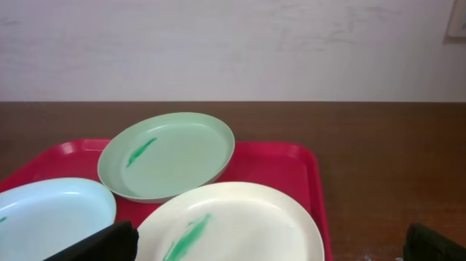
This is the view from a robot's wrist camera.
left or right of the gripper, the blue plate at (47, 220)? left
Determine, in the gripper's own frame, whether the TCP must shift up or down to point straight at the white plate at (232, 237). down
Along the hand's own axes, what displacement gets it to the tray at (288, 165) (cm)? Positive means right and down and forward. 2.8, 14.5, 28.6
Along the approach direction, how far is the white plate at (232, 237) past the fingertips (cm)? 15.4
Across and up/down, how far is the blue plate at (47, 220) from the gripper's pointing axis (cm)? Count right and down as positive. -25.7, 15.4
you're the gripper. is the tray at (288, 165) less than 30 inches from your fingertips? Yes.
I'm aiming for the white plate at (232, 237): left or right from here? left
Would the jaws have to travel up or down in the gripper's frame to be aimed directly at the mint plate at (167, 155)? down
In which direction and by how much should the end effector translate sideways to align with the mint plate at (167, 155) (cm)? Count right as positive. -15.8
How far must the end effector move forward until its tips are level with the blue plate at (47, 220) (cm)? 17.6
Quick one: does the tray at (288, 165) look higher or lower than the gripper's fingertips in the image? Higher.
